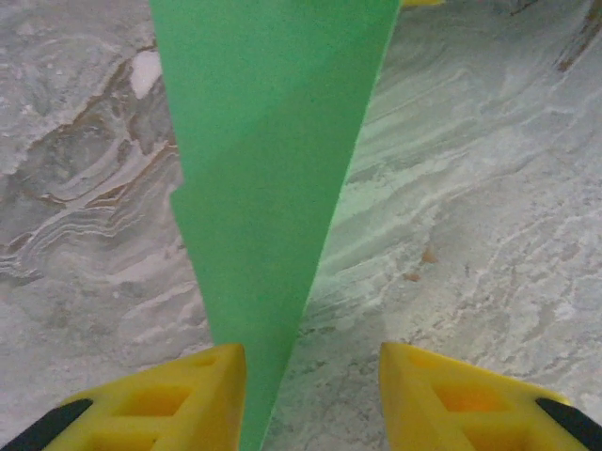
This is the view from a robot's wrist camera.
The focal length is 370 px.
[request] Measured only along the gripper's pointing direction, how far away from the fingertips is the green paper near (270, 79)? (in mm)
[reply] ~72 mm
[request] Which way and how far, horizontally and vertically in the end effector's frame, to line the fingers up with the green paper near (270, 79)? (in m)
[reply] left by 0.015 m and up by 0.062 m
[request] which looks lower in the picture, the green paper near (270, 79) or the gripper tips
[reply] the gripper tips
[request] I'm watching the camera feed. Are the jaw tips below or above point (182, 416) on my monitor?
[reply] above
